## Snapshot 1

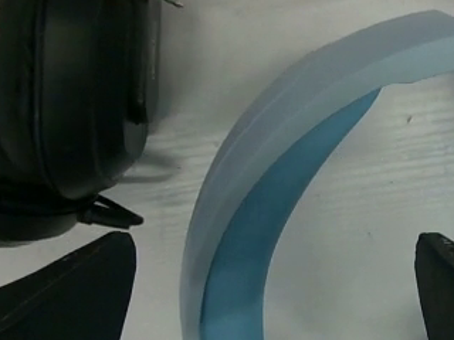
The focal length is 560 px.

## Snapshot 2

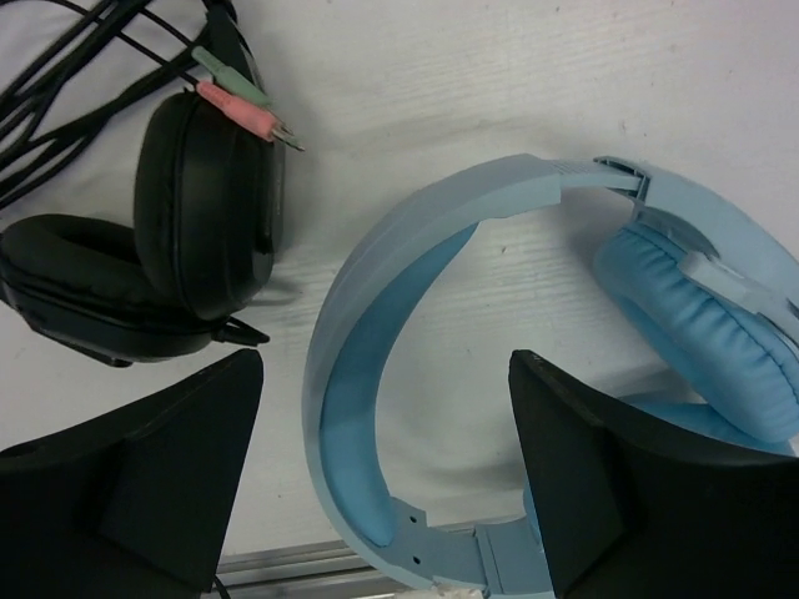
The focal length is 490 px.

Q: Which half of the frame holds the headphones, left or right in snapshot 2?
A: Left.
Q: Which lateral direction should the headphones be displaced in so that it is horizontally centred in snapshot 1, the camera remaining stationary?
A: Right.
